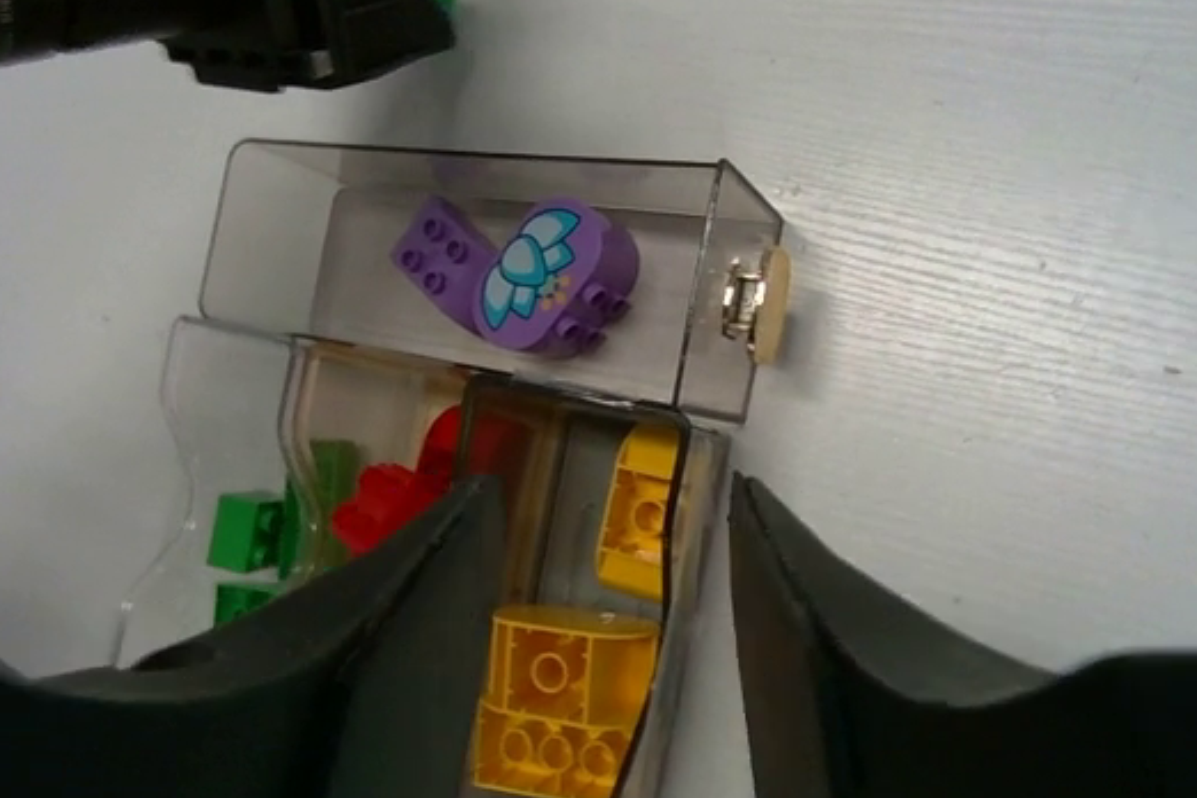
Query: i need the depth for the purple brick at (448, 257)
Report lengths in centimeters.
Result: 36.7 cm
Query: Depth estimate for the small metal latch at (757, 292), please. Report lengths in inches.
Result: 11.5 in
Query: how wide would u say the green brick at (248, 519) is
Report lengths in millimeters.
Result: 28 mm
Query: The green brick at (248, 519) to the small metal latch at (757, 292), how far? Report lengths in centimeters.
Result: 24.5 cm
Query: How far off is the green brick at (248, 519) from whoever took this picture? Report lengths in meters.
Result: 0.386 m
